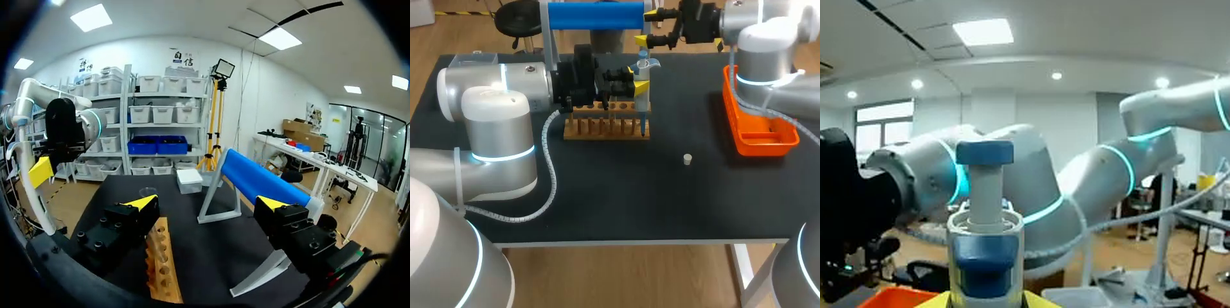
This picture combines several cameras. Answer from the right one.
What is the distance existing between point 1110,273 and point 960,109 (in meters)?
4.240

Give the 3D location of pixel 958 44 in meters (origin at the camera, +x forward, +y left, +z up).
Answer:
(3.345, 0.798, 1.418)

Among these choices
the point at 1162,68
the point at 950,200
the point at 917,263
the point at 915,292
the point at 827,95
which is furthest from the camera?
the point at 827,95

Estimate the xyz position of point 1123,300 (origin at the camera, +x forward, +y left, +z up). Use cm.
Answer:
(187.4, -79.7, -109.2)

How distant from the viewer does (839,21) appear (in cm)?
219.2

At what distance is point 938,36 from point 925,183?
10.654ft

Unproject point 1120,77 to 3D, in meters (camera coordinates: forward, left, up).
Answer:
(4.365, -1.590, 1.275)

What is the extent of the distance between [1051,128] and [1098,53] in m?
1.974

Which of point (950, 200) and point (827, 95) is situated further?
point (827, 95)

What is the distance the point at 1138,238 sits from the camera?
4.044 meters

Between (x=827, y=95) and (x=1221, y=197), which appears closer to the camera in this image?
(x=1221, y=197)

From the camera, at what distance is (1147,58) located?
3681 mm

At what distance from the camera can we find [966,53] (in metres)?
3.665

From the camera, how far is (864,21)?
2342 millimetres

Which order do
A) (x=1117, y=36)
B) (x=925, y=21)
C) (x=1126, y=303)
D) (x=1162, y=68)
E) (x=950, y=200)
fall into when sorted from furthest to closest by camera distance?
1. (x=1162, y=68)
2. (x=1117, y=36)
3. (x=925, y=21)
4. (x=1126, y=303)
5. (x=950, y=200)

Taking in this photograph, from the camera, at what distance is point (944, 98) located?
5.521 meters

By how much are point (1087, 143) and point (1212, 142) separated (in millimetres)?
2871

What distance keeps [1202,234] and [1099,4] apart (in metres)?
3.713

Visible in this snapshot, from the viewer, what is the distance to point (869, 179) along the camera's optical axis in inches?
8.98

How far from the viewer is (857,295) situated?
23.45 inches

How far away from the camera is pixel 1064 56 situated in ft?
12.236

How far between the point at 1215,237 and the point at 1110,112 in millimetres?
3030

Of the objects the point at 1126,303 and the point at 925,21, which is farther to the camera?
the point at 925,21
